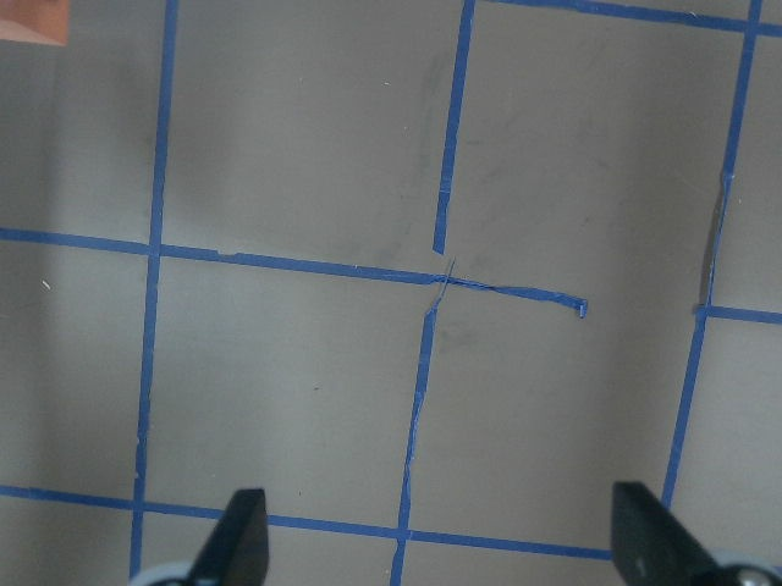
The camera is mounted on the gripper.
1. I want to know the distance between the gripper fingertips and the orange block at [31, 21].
40.9 centimetres
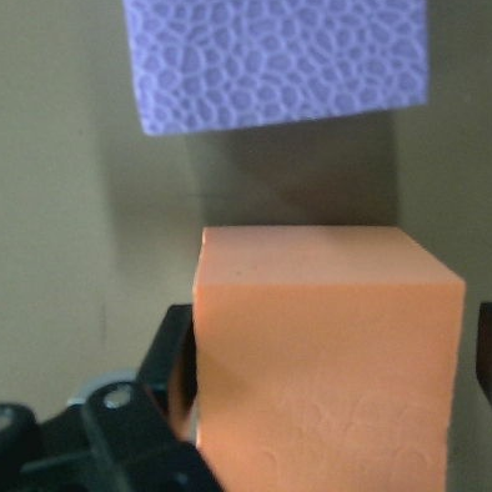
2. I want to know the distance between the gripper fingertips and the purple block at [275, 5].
8.9 centimetres
